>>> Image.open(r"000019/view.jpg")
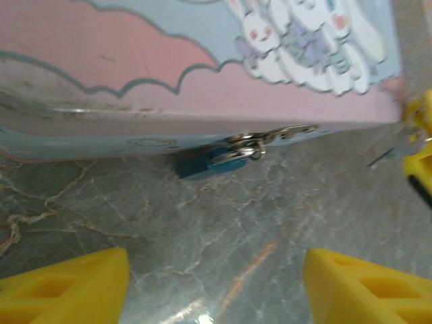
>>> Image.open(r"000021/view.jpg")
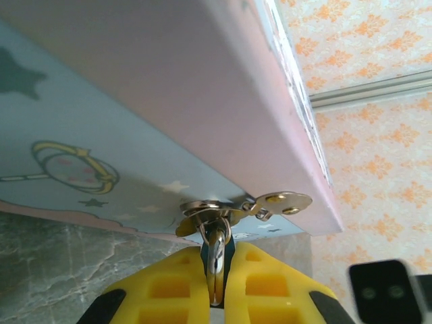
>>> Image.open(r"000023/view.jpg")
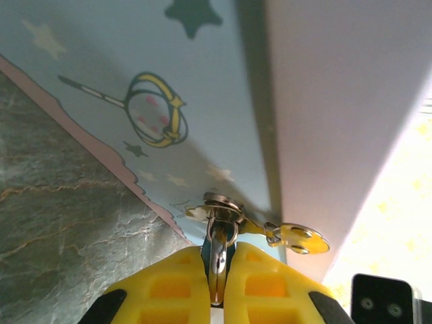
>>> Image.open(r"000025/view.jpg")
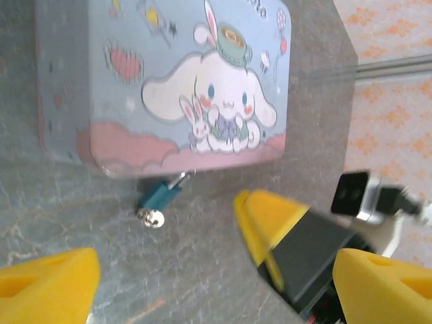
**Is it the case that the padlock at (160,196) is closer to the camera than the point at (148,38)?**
No.

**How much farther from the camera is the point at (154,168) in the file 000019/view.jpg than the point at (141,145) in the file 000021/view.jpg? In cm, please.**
6.9 cm.

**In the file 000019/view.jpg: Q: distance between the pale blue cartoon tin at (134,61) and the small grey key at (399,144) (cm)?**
13.6 cm.

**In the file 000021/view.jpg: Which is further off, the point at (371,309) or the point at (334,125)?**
The point at (334,125).

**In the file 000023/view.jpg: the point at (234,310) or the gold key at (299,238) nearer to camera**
The point at (234,310).

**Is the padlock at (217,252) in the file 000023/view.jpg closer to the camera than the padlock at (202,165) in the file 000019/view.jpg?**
Yes.

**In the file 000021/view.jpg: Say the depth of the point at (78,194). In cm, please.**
7.9 cm.

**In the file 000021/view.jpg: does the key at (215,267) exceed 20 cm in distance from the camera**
No.

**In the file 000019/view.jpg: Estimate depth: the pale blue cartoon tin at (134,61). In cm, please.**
4.8 cm.

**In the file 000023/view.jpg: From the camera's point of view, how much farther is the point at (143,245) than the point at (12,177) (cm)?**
5.4 cm.

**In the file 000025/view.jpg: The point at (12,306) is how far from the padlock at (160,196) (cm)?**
14.0 cm.

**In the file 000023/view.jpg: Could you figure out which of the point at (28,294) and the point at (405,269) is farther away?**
The point at (405,269).

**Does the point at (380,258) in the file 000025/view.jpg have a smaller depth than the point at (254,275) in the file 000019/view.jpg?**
Yes.

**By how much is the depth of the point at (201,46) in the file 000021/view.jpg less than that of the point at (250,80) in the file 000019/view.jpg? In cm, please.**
2.7 cm.

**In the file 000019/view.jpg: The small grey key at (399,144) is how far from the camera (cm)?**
13.1 cm.

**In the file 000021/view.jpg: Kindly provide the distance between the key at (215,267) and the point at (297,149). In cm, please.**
3.7 cm.

